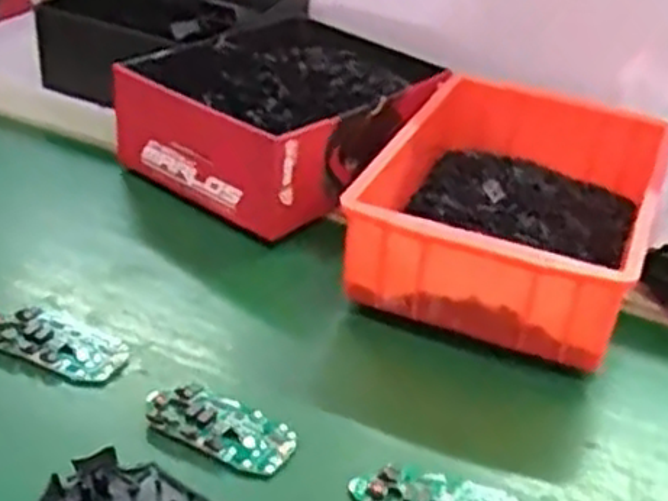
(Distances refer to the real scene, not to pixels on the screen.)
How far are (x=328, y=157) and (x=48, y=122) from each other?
33.1 centimetres

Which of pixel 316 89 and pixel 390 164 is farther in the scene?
pixel 316 89

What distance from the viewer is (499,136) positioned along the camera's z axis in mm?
886

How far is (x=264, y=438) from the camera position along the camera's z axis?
0.57m

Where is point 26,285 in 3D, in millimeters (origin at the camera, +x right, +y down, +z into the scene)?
(-220, 26, 677)

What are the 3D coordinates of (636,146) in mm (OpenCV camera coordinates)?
(273, -93, 830)

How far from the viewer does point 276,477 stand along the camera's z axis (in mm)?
551

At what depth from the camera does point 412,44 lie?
95.3cm

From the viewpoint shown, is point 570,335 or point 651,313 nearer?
point 570,335

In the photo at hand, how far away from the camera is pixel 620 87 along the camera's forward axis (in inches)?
36.44

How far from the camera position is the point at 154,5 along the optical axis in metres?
0.94

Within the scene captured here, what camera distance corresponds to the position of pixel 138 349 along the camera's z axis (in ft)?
2.10

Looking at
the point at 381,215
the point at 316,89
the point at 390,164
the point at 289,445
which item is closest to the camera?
the point at 289,445

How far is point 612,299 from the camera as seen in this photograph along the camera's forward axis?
2.025 ft

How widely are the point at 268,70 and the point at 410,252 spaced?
36.2cm

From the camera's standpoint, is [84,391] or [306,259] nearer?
[84,391]

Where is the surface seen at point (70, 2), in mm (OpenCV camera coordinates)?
(-259, -244, 937)

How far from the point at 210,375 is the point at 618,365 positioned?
0.28 meters

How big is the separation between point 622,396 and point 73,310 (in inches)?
15.31

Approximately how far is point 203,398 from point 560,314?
24.1 cm

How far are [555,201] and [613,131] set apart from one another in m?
0.10

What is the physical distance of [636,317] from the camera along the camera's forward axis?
0.69 meters

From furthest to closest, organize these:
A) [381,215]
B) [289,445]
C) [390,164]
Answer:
[390,164] > [381,215] > [289,445]
